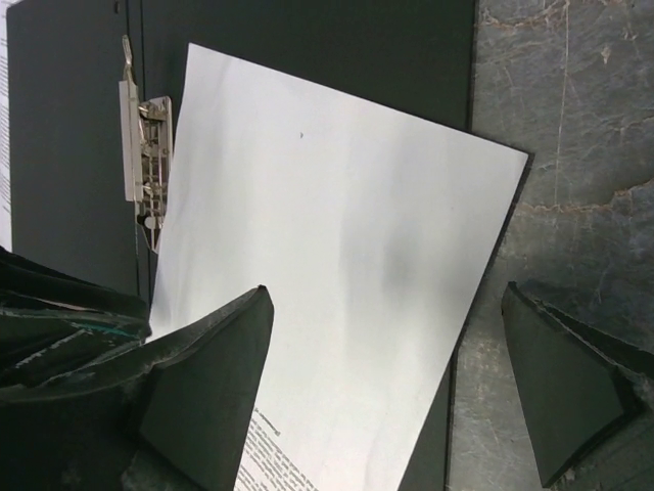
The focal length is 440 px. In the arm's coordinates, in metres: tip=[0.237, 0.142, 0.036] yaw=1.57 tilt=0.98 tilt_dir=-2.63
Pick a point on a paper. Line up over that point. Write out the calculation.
Paper: at (340, 199)
Going straight down, the gripper lands at: (428, 285)
Offset right in the image ≈ -0.044 m
Offset up in the image ≈ 0.034 m
Image right, in the arm's axes = (cos(yaw), sin(yaw)) = (cos(1.57), sin(1.57)) = (0.001, 1.000)
Image up, in the arm's axes = (-sin(yaw), cos(yaw)) = (-1.000, 0.001)
Move = offset right × image right + offset up × image up = -0.044 × (0.001, 1.000) + 0.034 × (-1.000, 0.001) = (-0.034, -0.044) m
Goal = tip + move = (0.237, 0.142) + (-0.034, -0.044) = (0.203, 0.098) m
Distance to move = √((-0.034)² + (-0.044)²) = 0.056 m
Lined up to begin with (within 0.02 m)? 0.056 ≥ 0.02, so no
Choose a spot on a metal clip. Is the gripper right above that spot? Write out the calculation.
Metal clip: at (145, 117)
Going straight down, the gripper lands at: (428, 285)
Offset right in the image ≈ -0.203 m
Offset up in the image ≈ 0.088 m
Image right, in the arm's axes = (cos(yaw), sin(yaw)) = (cos(1.57), sin(1.57)) = (0.001, 1.000)
Image up, in the arm's axes = (-sin(yaw), cos(yaw)) = (-1.000, 0.001)
Move = offset right × image right + offset up × image up = -0.203 × (0.001, 1.000) + 0.088 × (-1.000, 0.001) = (-0.088, -0.203) m
Goal = tip + move = (0.237, 0.142) + (-0.088, -0.203) = (0.149, -0.061) m
Distance to move = √((-0.088)² + (-0.203)²) = 0.221 m
Lined up (within 0.02 m)? 0.221 ≥ 0.02, so no
